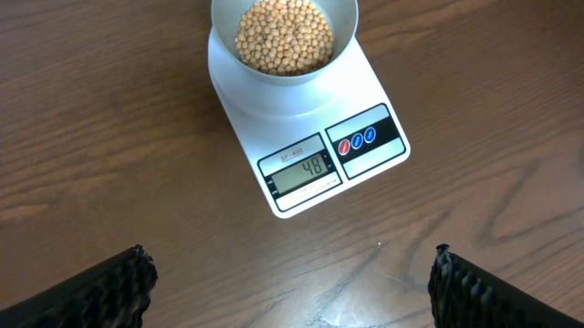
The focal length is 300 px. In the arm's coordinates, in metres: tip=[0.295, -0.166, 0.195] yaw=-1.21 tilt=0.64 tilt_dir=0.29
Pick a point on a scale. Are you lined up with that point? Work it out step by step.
Scale: pixel (319, 131)
Where the gripper would land if lowered straight down: (282, 235)
Offset right in the image: about 0.035 m
Offset up in the image: about 0.100 m
Image right, in the arm's axes = (cos(yaw), sin(yaw)) = (cos(-1.21), sin(-1.21)) = (0.353, -0.936)
Image up, in the arm's axes = (-sin(yaw), cos(yaw)) = (0.936, 0.353)
Move = offset right * image right + offset up * image up = 0.035 * (0.353, -0.936) + 0.100 * (0.936, 0.353) = (0.106, 0.003) m
Target = tip + move = (0.295, -0.166) + (0.106, 0.003) = (0.401, -0.163) m
Distance to move = sqrt(0.106^2 + 0.003^2) = 0.106 m
Lined up (within 0.02 m)? 0.106 >= 0.02, so no
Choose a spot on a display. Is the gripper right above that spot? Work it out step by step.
Display: pixel (308, 169)
Where the gripper would land if lowered straight down: (282, 235)
Offset right in the image: about 0.025 m
Offset up in the image: about 0.063 m
Image right, in the arm's axes = (cos(yaw), sin(yaw)) = (cos(-1.21), sin(-1.21)) = (0.353, -0.936)
Image up, in the arm's axes = (-sin(yaw), cos(yaw)) = (0.936, 0.353)
Move = offset right * image right + offset up * image up = 0.025 * (0.353, -0.936) + 0.063 * (0.936, 0.353) = (0.068, -0.001) m
Target = tip + move = (0.295, -0.166) + (0.068, -0.001) = (0.363, -0.167) m
Distance to move = sqrt(0.068^2 + (-0.001)^2) = 0.068 m
Lined up (within 0.02 m)? 0.068 >= 0.02, so no
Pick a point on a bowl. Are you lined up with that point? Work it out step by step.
Bowl: pixel (345, 26)
Where the gripper would land if lowered straight down: (282, 235)
Offset right in the image: about 0.052 m
Offset up in the image: about 0.182 m
Image right, in the arm's axes = (cos(yaw), sin(yaw)) = (cos(-1.21), sin(-1.21)) = (0.353, -0.936)
Image up, in the arm's axes = (-sin(yaw), cos(yaw)) = (0.936, 0.353)
Move = offset right * image right + offset up * image up = 0.052 * (0.353, -0.936) + 0.182 * (0.936, 0.353) = (0.189, 0.016) m
Target = tip + move = (0.295, -0.166) + (0.189, 0.016) = (0.484, -0.150) m
Distance to move = sqrt(0.189^2 + 0.016^2) = 0.190 m
Lined up (within 0.02 m)? 0.190 >= 0.02, so no
